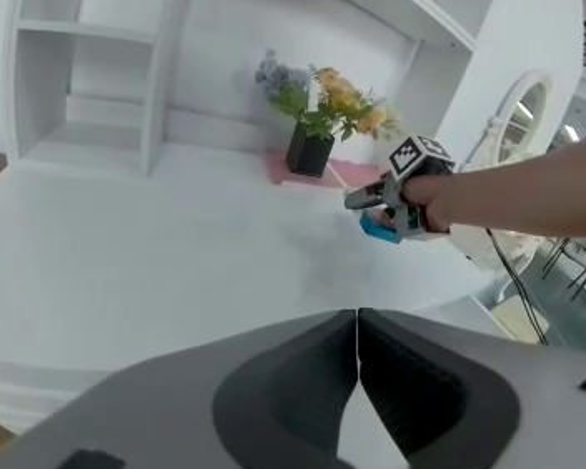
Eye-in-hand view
**Question:** Which is closer to the camera if you compare pixel (375, 115) and pixel (168, 115)?
**Answer:** Pixel (375, 115).

**Question:** How far off is pixel (135, 175) from whoever took this picture, in m? Roughly is fine.
**Answer:** 0.48 m.

**Question:** What's the camera's distance to pixel (535, 83), in m? Roughly is fine.
**Answer:** 0.87 m.

